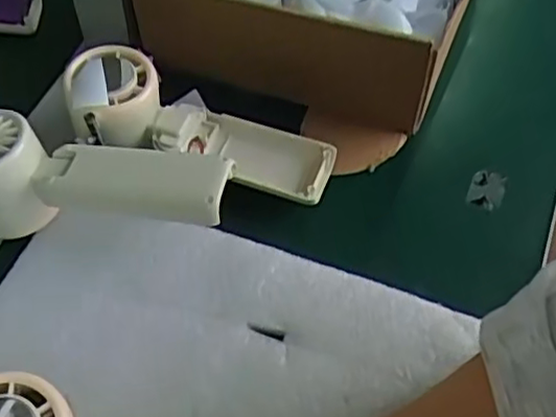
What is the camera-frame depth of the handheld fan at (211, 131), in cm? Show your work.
Opposite edges: (62, 84), (336, 157)
True size parallel to the image plane ≈ 17.0 cm
Size in pixels = √((336 - 62)² + (157 - 84)²) = 284 px
Focal length ≈ 680 px
Depth = focal length × true size / size in pixels = 680 × 17.0 / 284 = 40.7 cm
